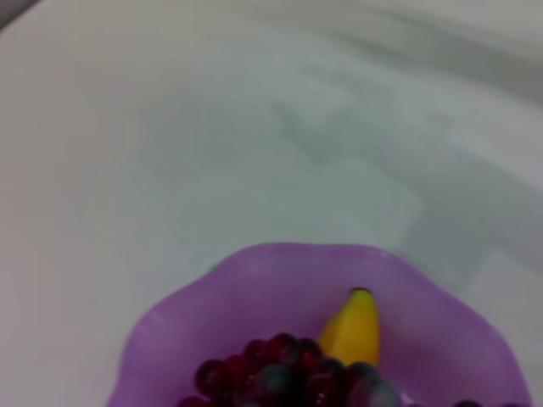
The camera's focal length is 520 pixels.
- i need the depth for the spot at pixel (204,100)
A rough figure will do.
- I'd estimate 0.42 meters.
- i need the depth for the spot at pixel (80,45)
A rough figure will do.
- I'd estimate 0.46 meters.
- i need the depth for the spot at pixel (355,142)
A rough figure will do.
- I'd estimate 0.39 meters.
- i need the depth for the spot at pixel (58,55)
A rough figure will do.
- I'd estimate 0.45 meters.
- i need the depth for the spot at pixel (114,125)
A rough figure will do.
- I'd estimate 0.41 meters.
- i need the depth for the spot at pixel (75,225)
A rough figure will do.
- I'd estimate 0.36 meters.
